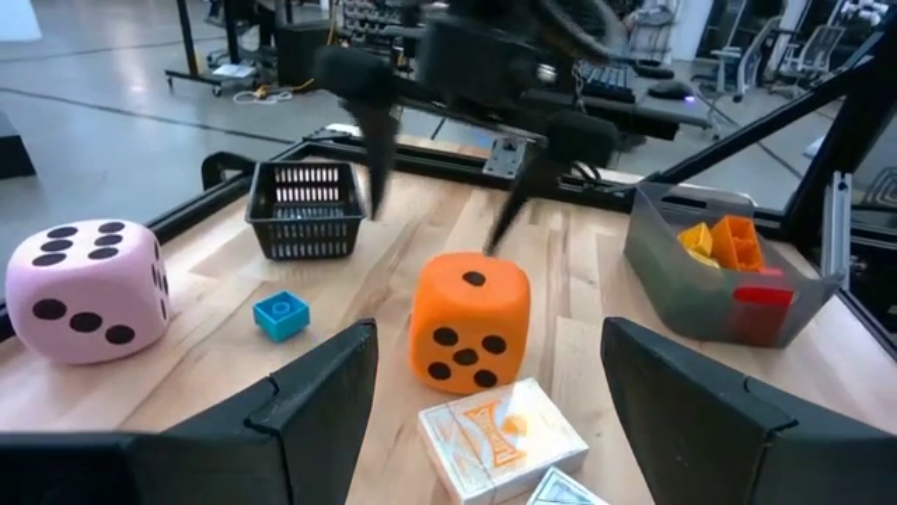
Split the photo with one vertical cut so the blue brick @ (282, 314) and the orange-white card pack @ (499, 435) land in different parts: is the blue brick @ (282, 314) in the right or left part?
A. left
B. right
A. left
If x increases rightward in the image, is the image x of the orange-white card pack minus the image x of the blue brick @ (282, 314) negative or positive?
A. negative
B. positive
B. positive
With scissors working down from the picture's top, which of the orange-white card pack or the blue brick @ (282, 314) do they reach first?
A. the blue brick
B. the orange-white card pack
A. the blue brick
